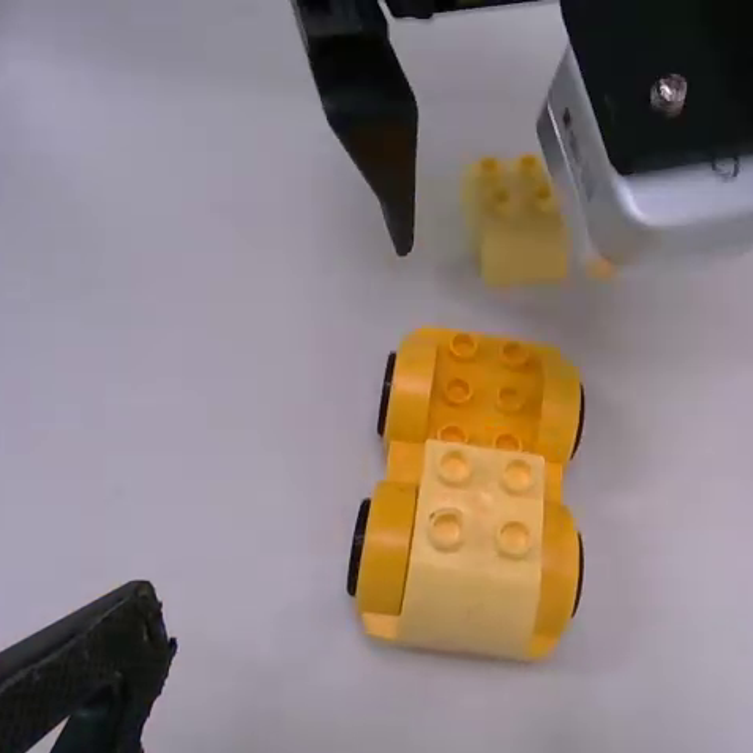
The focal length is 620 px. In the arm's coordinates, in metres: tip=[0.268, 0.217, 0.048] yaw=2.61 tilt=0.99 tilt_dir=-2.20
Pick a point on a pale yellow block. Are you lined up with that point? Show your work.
Pale yellow block: at (480, 545)
Where the gripper would land, going straight down: (419, 673)
Gap right in the picture: about 0.011 m
Gap up in the picture: about 0.025 m
Picture right, in the arm's axes = (cos(yaw), sin(yaw)) = (cos(2.61), sin(2.61)) = (-0.862, 0.507)
Picture up, in the arm's axes = (-sin(yaw), cos(yaw)) = (-0.507, -0.862)
Move = gap right * picture right + gap up * picture up = 0.011 * (-0.862, 0.507) + 0.025 * (-0.507, -0.862) = (-0.022, -0.016) m
Goal = tip + move = (0.268, 0.217) + (-0.022, -0.016) = (0.246, 0.201) m
Distance to move = sqrt((-0.022)^2 + (-0.016)^2) = 0.027 m
Lined up (within 0.02 m)? 0.027 >= 0.02, so no
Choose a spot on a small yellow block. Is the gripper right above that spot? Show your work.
Small yellow block: at (520, 245)
Where the gripper would land, going straight down: (419, 673)
Gap right in the picture: about 0.030 m
Gap up in the picture: about 0.142 m
Picture right, in the arm's axes = (cos(yaw), sin(yaw)) = (cos(2.61), sin(2.61)) = (-0.862, 0.507)
Picture up, in the arm's axes = (-sin(yaw), cos(yaw)) = (-0.507, -0.862)
Move = gap right * picture right + gap up * picture up = 0.030 * (-0.862, 0.507) + 0.142 * (-0.507, -0.862) = (-0.098, -0.107) m
Goal = tip + move = (0.268, 0.217) + (-0.098, -0.107) = (0.170, 0.110) m
Distance to move = sqrt((-0.098)^2 + (-0.107)^2) = 0.145 m
Lined up (within 0.02 m)? 0.145 >= 0.02, so no
